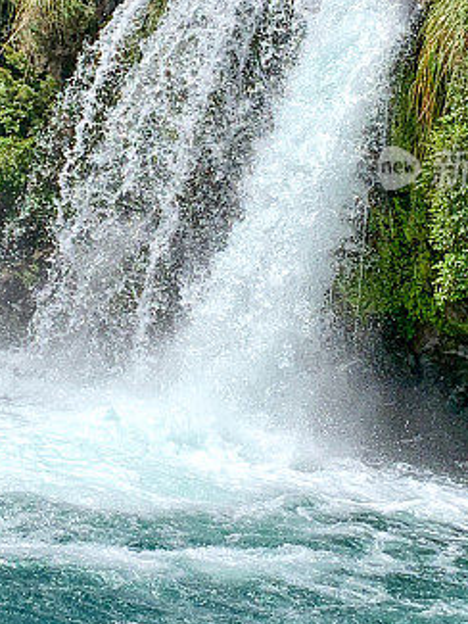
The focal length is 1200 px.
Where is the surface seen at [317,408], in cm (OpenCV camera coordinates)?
(87, 100, 1308)

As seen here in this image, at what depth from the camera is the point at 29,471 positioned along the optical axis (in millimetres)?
10404

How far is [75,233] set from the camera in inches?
621

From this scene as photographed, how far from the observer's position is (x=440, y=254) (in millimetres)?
12783

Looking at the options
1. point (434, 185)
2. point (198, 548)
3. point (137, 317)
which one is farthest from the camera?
point (137, 317)

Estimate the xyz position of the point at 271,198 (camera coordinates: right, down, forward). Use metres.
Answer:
(0.43, -1.30, 13.74)

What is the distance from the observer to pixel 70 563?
27.2 feet

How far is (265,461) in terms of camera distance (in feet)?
38.0

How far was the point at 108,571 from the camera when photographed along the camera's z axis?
8.23 m

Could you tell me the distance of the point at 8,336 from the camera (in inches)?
654

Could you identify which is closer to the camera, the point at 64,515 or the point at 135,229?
the point at 64,515

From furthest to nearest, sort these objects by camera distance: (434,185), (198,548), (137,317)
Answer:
(137,317)
(434,185)
(198,548)

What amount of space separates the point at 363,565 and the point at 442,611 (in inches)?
31.7

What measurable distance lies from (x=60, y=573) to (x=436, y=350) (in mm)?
6214

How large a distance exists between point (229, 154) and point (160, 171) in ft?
3.27

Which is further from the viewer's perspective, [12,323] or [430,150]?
[12,323]

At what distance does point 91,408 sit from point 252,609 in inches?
218

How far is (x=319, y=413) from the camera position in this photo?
42.8 ft

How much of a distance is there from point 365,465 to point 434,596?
359cm

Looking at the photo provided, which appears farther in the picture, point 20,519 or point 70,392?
point 70,392

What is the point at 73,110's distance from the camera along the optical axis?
1647cm

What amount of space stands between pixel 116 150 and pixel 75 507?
7011 mm

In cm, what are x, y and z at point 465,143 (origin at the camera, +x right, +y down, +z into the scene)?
(231, -170, 1212)
